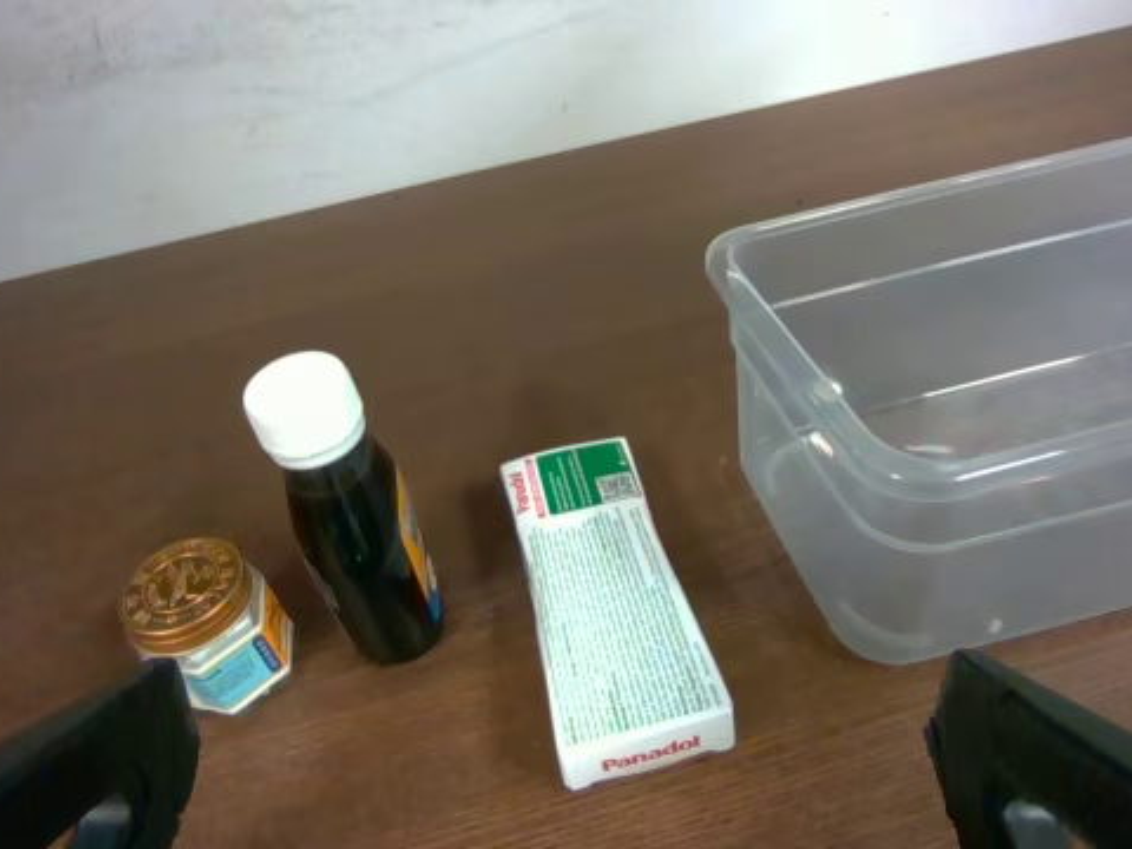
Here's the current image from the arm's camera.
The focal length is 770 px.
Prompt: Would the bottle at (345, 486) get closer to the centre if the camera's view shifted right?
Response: No

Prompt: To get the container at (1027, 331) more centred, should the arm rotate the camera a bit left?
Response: No

